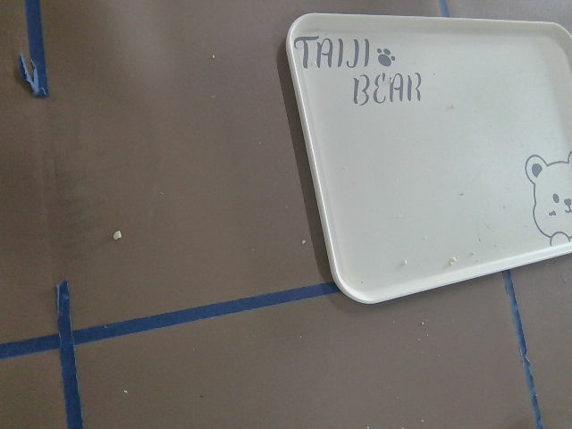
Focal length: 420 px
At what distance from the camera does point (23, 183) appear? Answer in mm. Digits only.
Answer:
289
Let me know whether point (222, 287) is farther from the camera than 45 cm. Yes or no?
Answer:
No.
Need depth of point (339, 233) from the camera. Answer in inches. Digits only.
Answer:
14
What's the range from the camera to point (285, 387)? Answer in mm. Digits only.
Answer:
327
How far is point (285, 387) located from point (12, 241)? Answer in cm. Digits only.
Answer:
22
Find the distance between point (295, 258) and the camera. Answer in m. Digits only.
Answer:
0.35
